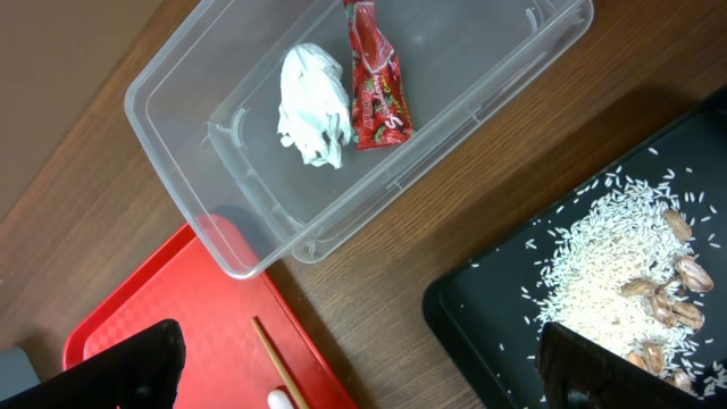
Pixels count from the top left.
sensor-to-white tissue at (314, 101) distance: 13 inches
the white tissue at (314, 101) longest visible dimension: 4 inches
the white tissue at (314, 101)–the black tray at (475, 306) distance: 9 inches
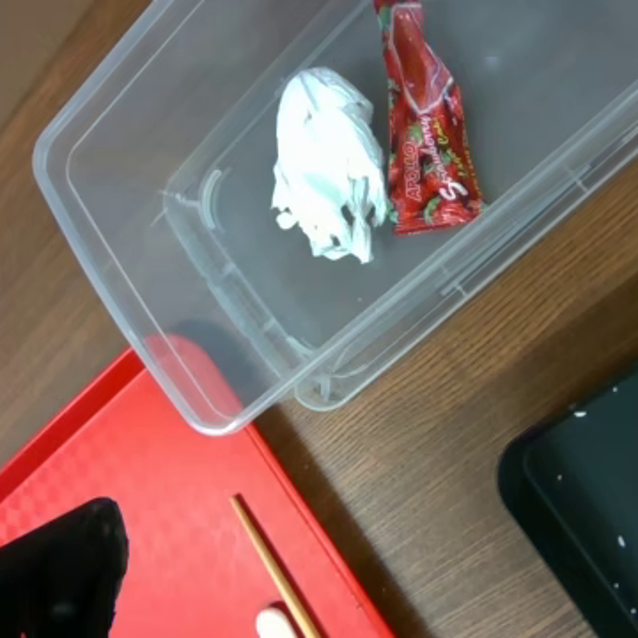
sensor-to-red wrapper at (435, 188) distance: 12 inches
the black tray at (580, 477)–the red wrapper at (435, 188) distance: 7 inches
